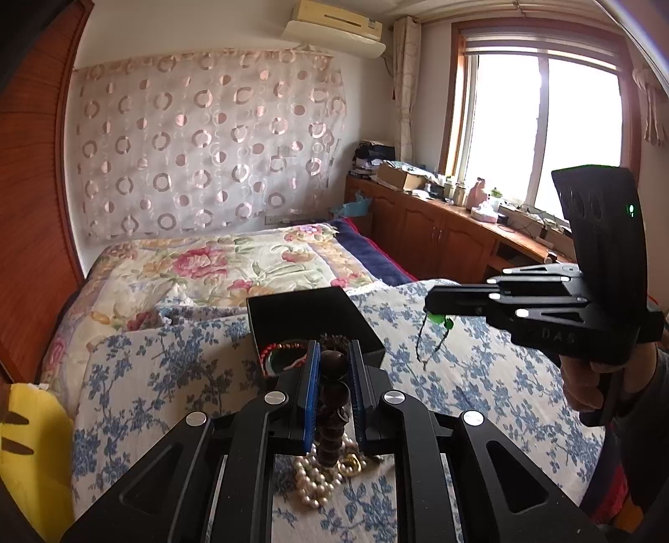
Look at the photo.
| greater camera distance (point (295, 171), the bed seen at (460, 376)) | Point (295, 171) |
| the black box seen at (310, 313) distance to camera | 0.34 metres |
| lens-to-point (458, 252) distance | 1.41 metres |
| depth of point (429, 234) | 1.58 metres |
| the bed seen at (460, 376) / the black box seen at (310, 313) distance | 0.22 metres |
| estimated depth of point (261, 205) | 2.03 metres |
